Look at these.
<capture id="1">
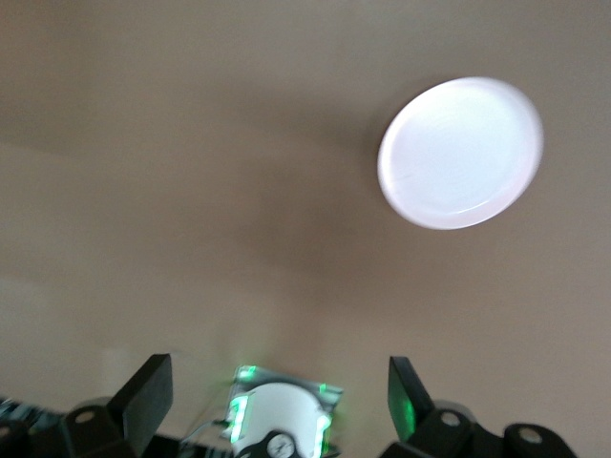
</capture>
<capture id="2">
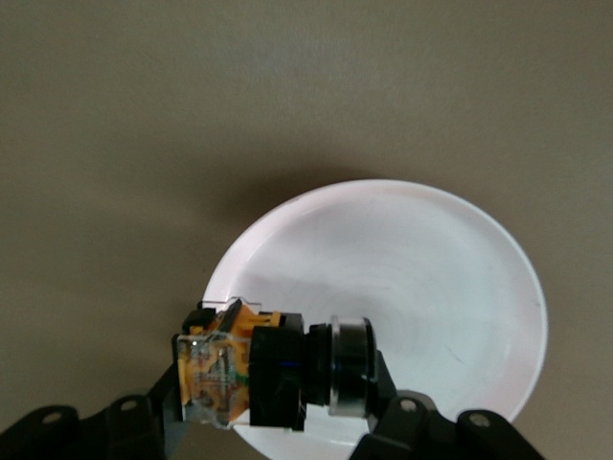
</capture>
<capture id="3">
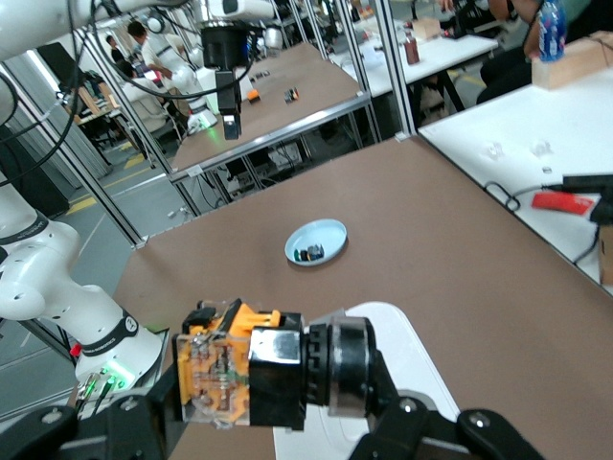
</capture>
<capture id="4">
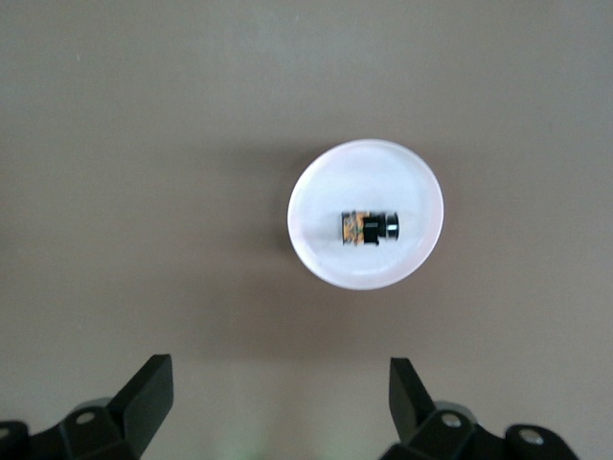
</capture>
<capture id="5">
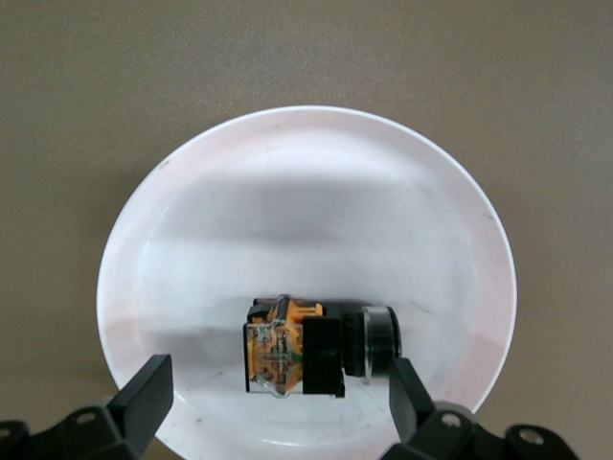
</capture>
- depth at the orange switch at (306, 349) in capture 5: 16 cm
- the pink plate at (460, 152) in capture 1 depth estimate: 46 cm
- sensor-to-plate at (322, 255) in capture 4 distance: 47 cm
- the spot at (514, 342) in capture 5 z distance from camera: 19 cm
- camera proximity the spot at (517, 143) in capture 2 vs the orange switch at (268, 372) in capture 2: the orange switch at (268, 372) in capture 2
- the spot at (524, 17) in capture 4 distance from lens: 39 cm
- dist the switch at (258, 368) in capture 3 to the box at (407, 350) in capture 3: 47 cm
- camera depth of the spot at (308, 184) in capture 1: 49 cm
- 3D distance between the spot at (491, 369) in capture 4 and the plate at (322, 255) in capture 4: 31 cm
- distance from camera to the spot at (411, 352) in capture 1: 61 cm
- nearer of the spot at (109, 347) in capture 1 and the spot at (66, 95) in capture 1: the spot at (66, 95) in capture 1
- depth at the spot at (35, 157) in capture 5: 16 cm
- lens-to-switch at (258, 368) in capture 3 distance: 12 cm
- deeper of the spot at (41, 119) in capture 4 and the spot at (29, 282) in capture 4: the spot at (29, 282) in capture 4
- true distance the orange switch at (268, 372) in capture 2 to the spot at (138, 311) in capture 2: 13 cm
